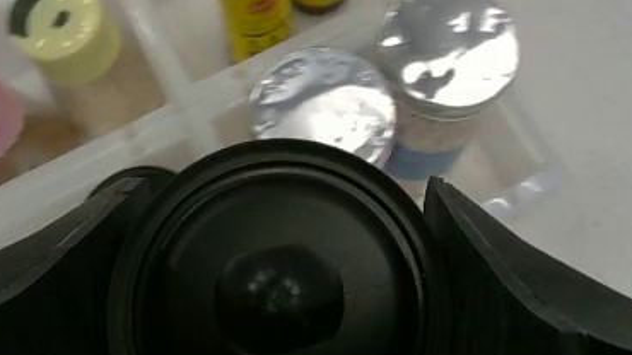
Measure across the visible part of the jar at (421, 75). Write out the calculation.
Physical span ≈ 5.0 cm
Edge pixels: (376, 46), (481, 115)
Apparent span = √((481 - 376)² + (115 - 46)²) = 126 px
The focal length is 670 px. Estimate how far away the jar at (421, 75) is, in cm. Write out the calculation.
Depth = focal length × physical span / apparent span = 670 × 5.0 / 126 = 26.6 cm
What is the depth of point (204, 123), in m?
0.339
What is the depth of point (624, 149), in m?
0.411
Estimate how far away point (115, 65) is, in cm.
35.9
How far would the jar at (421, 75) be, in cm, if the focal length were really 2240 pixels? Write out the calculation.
Depth = focal length × physical span / apparent span = 2240 × 5.0 / 126 = 88.9 cm
